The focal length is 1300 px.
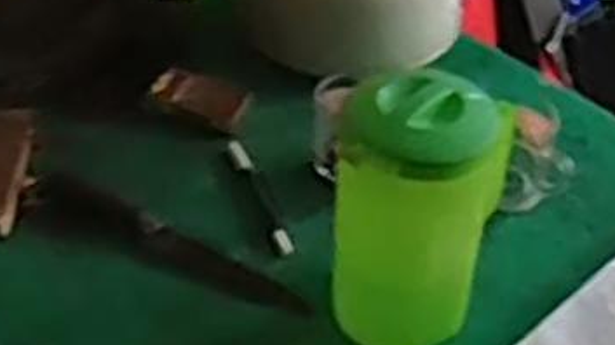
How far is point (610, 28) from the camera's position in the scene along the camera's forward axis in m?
1.707

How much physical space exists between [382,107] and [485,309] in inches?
8.53

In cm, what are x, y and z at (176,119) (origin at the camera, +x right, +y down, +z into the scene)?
(-11.8, -4.8, 117.7)

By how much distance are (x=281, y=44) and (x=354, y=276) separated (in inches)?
12.83

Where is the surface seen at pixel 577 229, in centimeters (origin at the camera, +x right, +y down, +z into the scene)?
(22.9, 4.8, 109.7)

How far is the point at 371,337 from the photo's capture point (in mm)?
967

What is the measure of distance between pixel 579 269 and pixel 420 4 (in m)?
0.296

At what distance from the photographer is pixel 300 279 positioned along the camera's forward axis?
104.1cm

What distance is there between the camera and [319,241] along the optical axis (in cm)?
105.7

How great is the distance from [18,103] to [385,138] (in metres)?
0.399

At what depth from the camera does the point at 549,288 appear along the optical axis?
40.71 inches

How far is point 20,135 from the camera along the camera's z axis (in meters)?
1.119

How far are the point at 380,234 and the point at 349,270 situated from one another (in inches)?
1.87

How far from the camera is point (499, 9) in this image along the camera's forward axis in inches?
65.98

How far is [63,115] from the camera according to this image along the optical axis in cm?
114.6

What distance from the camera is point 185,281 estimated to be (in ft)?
3.392

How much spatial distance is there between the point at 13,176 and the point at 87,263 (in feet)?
0.358

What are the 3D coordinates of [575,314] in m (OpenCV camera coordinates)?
(0.206, 0.109, 0.998)
